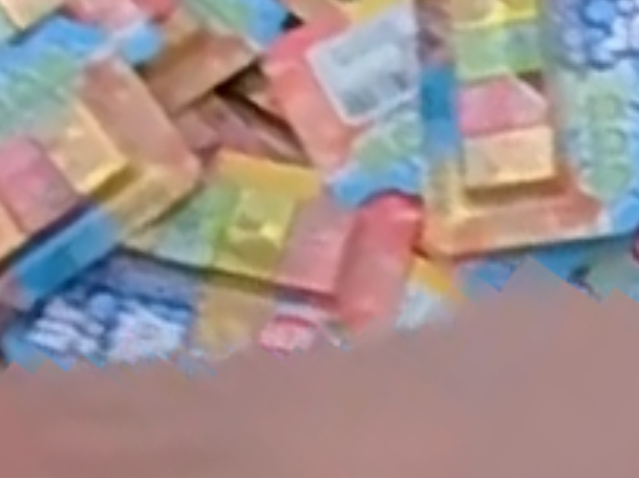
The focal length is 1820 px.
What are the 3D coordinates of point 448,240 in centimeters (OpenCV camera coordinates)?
(3.5, 0.0, 48.8)

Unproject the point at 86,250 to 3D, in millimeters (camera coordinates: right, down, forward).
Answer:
(-63, 3, 495)

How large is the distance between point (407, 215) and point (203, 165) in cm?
5.9

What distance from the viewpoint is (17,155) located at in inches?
19.46

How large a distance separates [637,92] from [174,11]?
141mm

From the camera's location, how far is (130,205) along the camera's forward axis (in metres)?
0.496

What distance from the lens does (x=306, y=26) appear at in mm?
532

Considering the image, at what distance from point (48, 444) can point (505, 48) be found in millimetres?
275

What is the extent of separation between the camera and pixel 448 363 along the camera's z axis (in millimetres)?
270

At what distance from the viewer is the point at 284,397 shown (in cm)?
26.1

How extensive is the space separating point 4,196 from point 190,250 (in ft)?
0.168

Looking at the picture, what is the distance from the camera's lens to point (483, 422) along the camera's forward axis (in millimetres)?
268

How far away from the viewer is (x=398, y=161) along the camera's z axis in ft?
1.645

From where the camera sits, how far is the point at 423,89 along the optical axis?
50.7cm

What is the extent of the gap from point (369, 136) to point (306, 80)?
0.091 feet

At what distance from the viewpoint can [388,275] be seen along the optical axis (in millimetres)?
492

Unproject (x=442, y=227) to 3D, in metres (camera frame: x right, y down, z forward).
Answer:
(0.033, -0.003, 0.490)

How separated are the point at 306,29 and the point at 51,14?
73 millimetres
